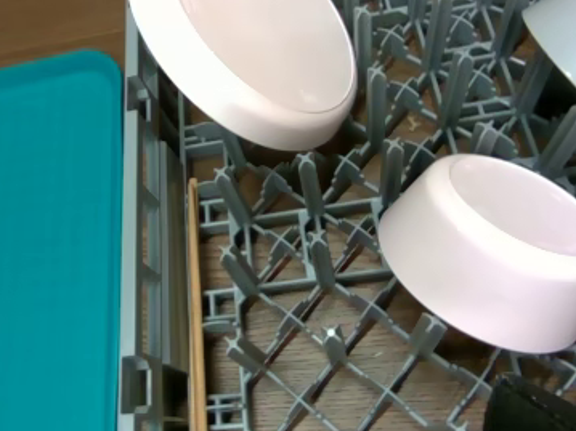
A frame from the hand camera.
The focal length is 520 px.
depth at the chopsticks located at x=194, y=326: 13.7 inches
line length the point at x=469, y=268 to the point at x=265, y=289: 6.1 inches
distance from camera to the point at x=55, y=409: 14.3 inches
